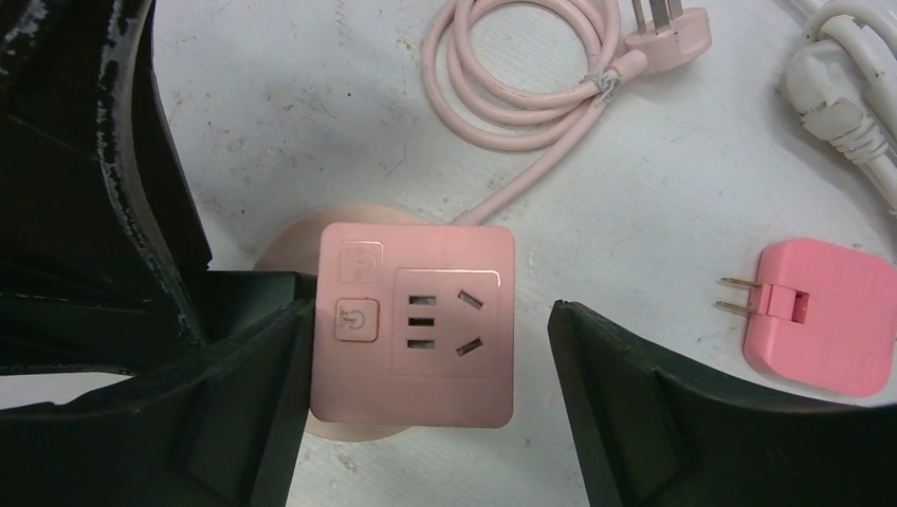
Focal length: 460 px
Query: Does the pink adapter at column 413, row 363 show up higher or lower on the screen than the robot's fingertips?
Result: Lower.
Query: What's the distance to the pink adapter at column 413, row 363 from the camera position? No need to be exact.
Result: About 132 mm.
